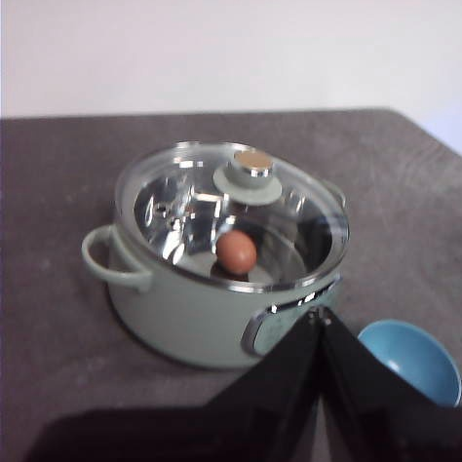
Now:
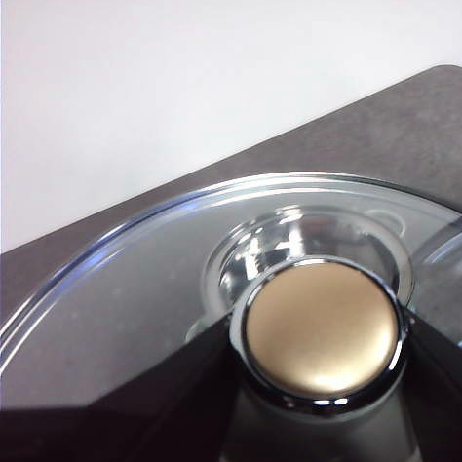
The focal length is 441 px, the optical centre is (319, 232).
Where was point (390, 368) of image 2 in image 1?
moved
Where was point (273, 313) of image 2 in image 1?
moved
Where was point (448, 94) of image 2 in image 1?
[390, 131]
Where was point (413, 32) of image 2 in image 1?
[374, 67]
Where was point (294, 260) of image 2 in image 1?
moved
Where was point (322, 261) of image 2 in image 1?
moved
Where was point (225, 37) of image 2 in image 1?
out of view
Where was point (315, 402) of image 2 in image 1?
moved
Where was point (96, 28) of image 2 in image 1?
out of view
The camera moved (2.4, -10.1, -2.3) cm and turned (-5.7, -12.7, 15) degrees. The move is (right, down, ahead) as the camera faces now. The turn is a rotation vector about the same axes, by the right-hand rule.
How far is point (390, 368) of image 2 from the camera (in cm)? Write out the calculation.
In image 1: it moved, so can't triangulate
Depth by eye ~ 9.1 cm
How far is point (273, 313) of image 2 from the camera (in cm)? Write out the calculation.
In image 1: it moved, so can't triangulate
Depth by eye ~ 9.9 cm
